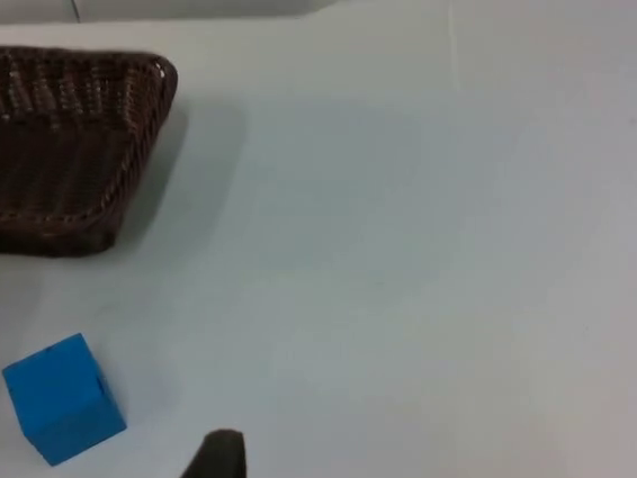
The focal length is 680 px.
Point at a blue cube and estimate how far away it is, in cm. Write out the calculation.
Location: (68, 413)
Endpoints: (38, 352), (85, 449)
Size in the image = √((85 - 38)² + (449 - 352)²) = 108 px
Real size ≈ 6.5 cm
Depth = focal length · real size / size in the image = 680 · 6.5 / 108 = 40.9 cm
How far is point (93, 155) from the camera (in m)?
0.56
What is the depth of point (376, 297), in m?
0.47
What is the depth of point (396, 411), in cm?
41.7
